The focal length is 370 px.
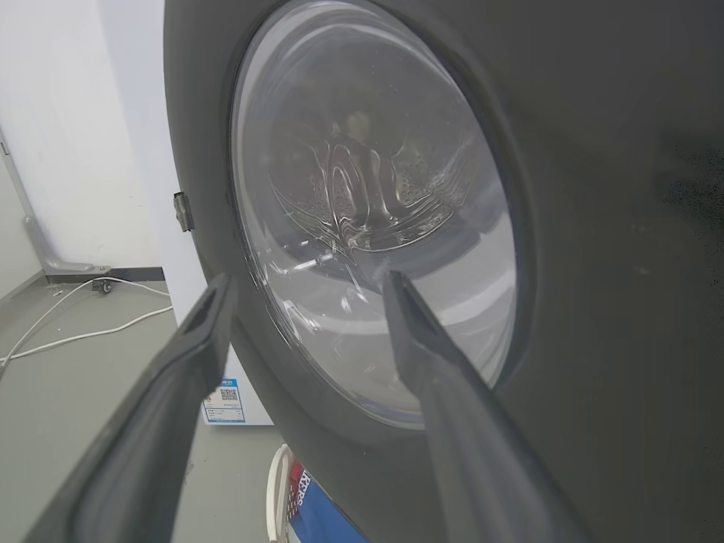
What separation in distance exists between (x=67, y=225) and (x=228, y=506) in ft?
3.31

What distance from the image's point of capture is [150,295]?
1.09m

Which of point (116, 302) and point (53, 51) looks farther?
point (116, 302)

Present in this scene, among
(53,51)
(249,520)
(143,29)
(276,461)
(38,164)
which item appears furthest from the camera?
(38,164)

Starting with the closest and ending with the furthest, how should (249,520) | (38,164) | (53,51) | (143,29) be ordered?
(143,29)
(249,520)
(53,51)
(38,164)

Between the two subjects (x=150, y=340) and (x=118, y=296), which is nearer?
(x=150, y=340)

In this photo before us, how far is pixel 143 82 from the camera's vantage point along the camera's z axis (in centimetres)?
37.2

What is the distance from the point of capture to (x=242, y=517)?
0.55 meters

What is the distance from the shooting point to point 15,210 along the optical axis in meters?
0.97

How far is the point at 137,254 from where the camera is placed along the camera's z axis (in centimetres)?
111.4

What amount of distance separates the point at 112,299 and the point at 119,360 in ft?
1.05

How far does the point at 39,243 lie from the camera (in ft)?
3.46

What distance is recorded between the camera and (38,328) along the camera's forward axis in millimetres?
940

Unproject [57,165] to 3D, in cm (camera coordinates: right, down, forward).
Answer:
(-88.8, -31.0, 95.9)

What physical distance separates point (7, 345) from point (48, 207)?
0.43m

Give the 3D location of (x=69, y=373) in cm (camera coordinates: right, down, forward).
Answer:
(-69.7, 24.7, 80.0)

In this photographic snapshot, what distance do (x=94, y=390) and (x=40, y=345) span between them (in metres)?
0.29

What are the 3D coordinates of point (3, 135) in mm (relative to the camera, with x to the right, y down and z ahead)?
(-1022, -390, 901)

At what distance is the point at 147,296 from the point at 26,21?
2.586 feet

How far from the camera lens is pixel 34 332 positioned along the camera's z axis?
92.2 cm

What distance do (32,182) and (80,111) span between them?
298mm

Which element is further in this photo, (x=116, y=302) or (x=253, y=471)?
(x=116, y=302)

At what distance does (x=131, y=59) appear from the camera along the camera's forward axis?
36.0cm
